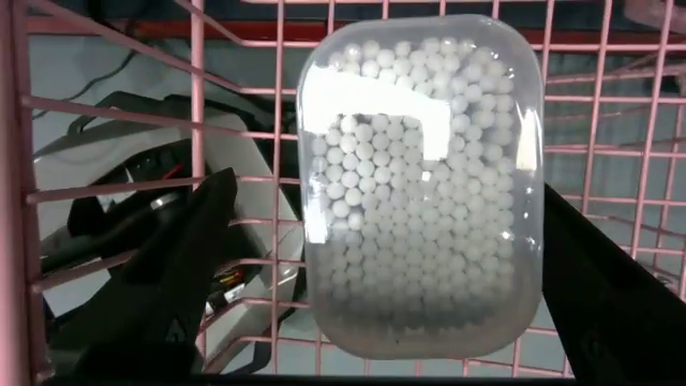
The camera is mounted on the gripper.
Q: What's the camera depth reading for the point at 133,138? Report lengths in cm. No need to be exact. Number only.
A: 68
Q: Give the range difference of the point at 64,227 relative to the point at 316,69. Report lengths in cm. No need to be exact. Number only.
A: 62
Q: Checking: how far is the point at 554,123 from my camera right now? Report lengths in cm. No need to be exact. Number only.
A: 71
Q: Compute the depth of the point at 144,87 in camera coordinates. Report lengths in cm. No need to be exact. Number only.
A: 90
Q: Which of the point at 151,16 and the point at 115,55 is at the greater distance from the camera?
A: point at 115,55
